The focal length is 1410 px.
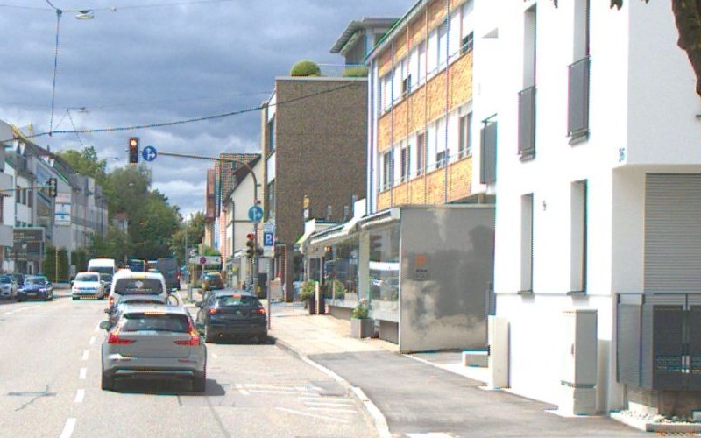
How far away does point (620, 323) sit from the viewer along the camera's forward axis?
19586 mm

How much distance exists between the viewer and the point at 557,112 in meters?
22.4

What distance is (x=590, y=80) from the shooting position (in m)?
21.3

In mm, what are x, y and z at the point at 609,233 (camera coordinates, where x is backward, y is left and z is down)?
(-19830, -3510, 198)

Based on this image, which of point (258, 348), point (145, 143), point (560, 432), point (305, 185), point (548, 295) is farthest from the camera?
point (305, 185)

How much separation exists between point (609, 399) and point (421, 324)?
14.9 meters

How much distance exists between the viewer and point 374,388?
83.4 feet

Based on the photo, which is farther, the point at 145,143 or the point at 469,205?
the point at 145,143

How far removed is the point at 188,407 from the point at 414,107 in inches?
1111

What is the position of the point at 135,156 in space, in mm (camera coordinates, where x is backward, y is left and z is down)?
(-53996, 8199, -2308)

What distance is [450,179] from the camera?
4215cm

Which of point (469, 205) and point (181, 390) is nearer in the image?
point (181, 390)

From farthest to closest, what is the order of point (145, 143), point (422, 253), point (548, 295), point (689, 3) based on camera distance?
point (145, 143) → point (422, 253) → point (548, 295) → point (689, 3)

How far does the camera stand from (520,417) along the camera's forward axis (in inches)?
760

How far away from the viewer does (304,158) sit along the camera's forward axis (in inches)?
2859

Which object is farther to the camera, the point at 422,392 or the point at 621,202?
the point at 422,392

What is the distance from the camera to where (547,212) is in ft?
74.7

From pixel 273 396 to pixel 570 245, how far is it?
6.03 meters

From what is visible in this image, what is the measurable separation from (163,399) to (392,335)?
50.5ft

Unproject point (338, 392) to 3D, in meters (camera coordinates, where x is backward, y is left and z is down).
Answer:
(-25.76, 0.21, 3.01)

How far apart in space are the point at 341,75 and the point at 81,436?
190 ft

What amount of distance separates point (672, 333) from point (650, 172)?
2.53m

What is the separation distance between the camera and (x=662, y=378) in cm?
1813
